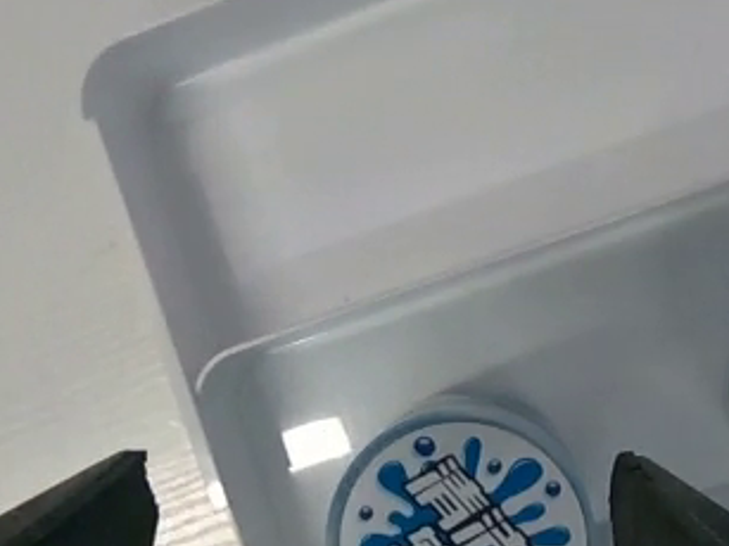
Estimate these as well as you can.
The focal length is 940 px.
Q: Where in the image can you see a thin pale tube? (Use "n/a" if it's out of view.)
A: n/a
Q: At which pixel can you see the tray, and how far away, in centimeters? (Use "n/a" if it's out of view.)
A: x=146, y=79, 30 cm
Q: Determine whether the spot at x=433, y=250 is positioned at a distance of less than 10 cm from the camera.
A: No
